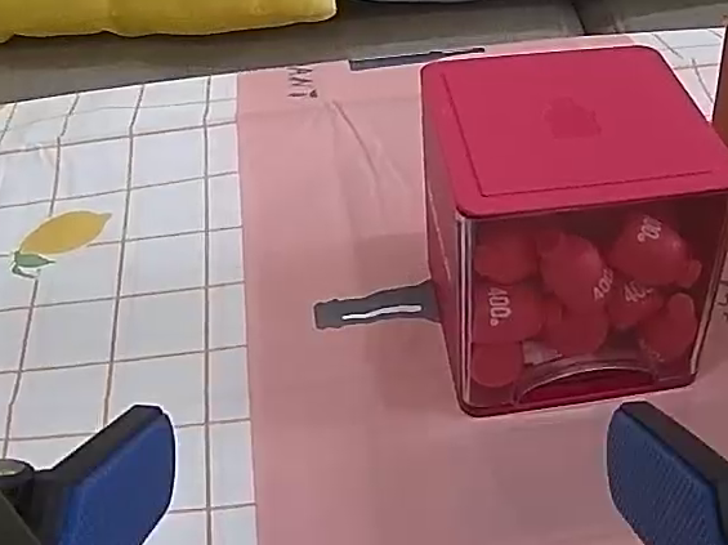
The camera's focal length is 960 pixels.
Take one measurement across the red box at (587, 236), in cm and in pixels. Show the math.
Real size: about 16.6 cm
Endpoints: (569, 49), (603, 398)
Apparent size = sqrt((603 - 569)^2 + (398 - 49)^2) = 351 px
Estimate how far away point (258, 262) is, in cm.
52.8
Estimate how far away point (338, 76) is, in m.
0.685
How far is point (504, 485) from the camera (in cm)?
40.3
